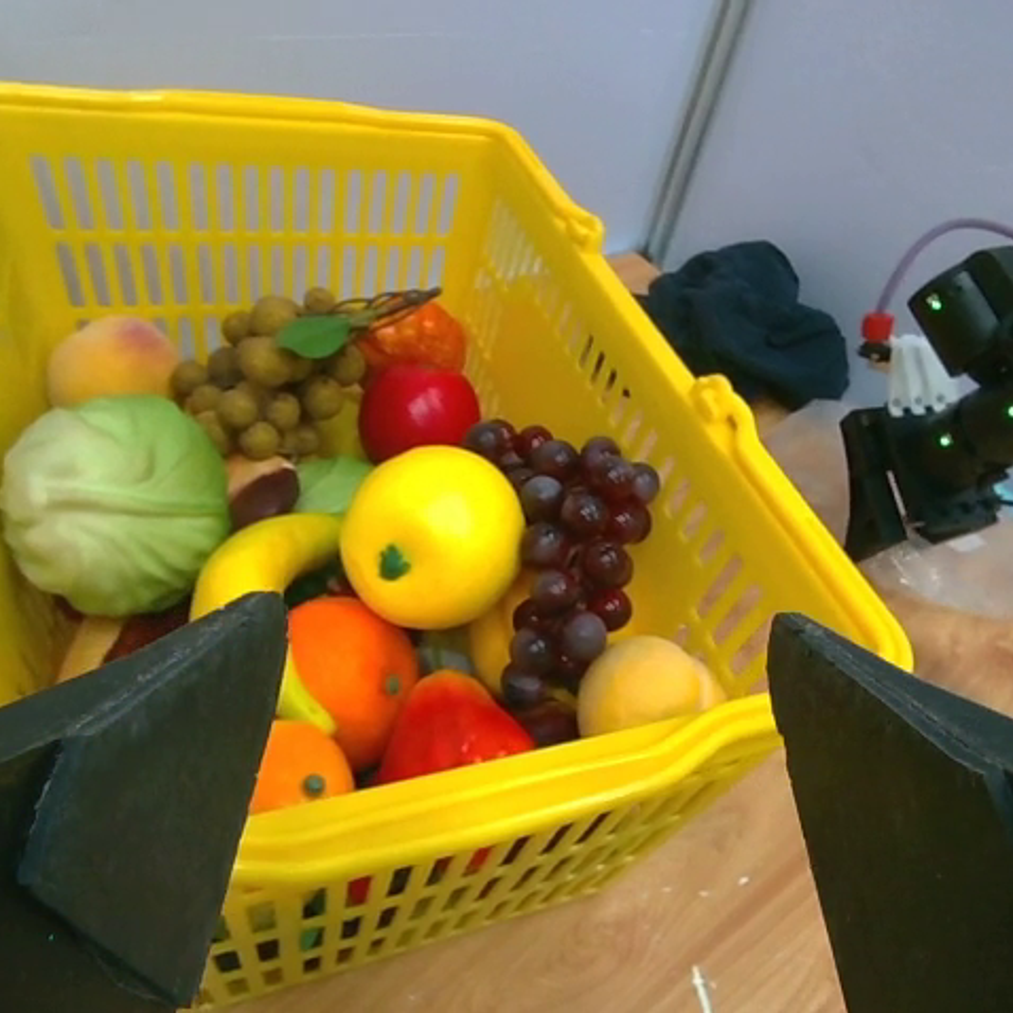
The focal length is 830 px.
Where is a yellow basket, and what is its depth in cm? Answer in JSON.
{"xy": [58, 206], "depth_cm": 46.9}
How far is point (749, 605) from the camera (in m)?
0.334
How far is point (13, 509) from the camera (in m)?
0.332
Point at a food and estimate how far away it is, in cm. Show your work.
Position in the image: (115, 513)
Endpoints: (96, 398), (132, 614)
Size in the image = sqrt((132 - 96)^2 + (614 - 398)^2) = 219 px
Physical size: about 9.3 cm
Depth = focal length * physical size / size in the image = 830 * 9.3 / 219 = 35.2 cm
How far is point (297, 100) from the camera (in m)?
0.491
